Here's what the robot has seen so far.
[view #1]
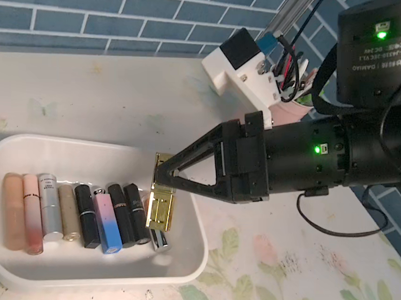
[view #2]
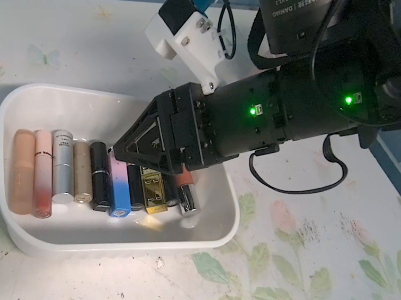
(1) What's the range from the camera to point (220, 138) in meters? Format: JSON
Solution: {"value_m": 0.281}
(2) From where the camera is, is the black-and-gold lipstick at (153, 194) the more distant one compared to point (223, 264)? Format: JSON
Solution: {"value": false}
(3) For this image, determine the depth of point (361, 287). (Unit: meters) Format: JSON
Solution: {"value_m": 0.516}
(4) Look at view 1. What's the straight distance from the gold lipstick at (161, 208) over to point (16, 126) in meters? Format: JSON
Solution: {"value_m": 0.235}
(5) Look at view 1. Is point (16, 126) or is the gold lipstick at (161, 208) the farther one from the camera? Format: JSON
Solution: {"value": "point (16, 126)"}
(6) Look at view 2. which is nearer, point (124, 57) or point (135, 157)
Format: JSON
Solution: {"value": "point (135, 157)"}
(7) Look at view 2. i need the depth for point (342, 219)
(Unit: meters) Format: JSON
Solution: {"value_m": 0.574}
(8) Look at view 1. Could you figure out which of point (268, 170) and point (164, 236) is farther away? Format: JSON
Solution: {"value": "point (164, 236)"}
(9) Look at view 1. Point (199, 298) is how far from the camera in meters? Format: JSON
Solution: {"value_m": 0.402}
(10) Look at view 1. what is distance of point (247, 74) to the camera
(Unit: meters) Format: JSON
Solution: {"value_m": 0.320}
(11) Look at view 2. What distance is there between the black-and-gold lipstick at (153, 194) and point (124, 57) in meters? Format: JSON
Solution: {"value_m": 0.234}
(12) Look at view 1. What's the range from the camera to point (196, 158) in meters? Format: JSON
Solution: {"value_m": 0.306}
